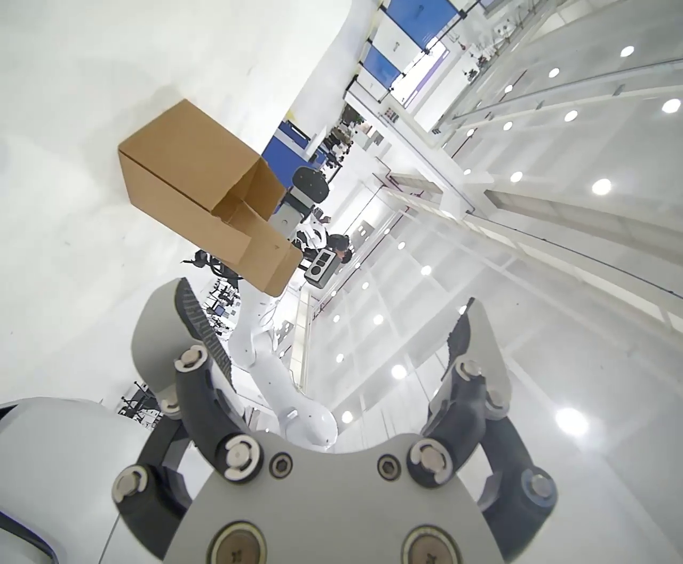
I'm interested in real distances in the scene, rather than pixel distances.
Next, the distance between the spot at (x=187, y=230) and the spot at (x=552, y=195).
~5.86 m
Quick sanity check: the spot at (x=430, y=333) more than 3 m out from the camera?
Yes
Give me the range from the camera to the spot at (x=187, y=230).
The spot at (x=187, y=230) sits about 0.25 m away.
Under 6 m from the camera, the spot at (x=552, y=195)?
Yes
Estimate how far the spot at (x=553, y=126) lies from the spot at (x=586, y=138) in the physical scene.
roughly 0.84 m
